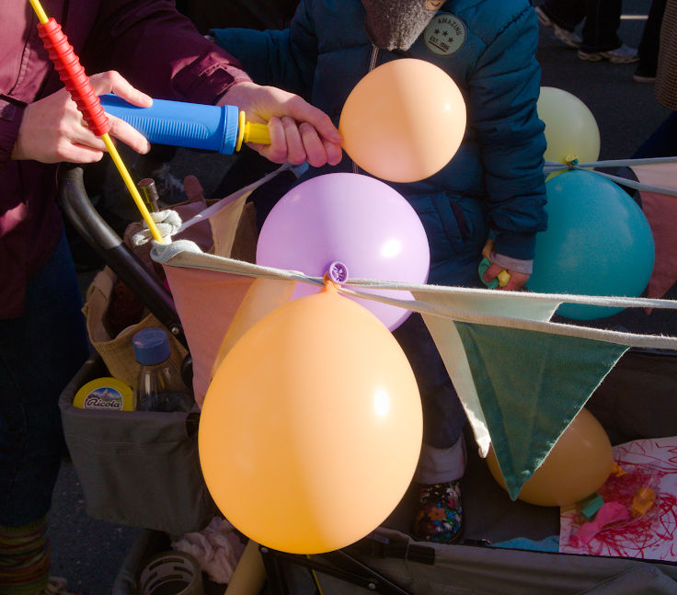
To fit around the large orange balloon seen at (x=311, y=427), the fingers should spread 0.192 meters.
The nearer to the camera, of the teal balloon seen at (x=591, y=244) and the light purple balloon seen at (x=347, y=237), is the light purple balloon.
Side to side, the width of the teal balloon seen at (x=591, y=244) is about 0.159 meters.
